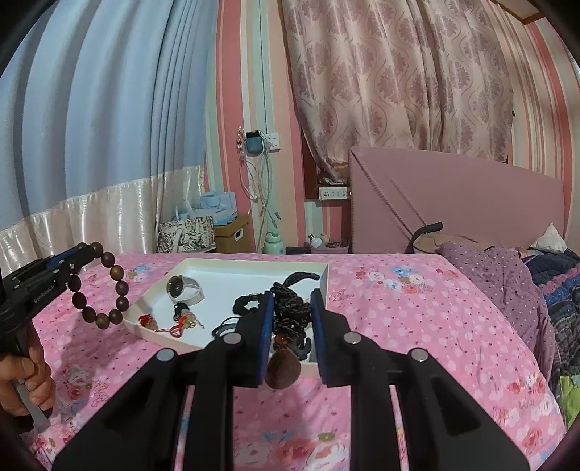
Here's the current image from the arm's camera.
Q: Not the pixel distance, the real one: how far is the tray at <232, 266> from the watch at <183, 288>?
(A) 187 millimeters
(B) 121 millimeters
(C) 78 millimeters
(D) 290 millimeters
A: (B)
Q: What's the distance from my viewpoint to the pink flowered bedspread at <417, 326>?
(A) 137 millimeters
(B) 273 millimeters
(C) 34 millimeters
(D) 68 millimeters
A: (B)
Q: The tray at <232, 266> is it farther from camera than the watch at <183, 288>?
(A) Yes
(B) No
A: (A)
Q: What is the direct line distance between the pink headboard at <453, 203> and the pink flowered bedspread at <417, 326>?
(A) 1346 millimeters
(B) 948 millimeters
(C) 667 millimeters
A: (B)
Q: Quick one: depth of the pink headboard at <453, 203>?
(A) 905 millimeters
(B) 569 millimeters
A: (A)
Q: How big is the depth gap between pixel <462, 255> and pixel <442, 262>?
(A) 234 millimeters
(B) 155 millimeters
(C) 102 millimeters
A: (A)
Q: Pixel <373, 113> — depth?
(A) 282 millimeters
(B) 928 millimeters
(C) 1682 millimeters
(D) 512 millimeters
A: (B)
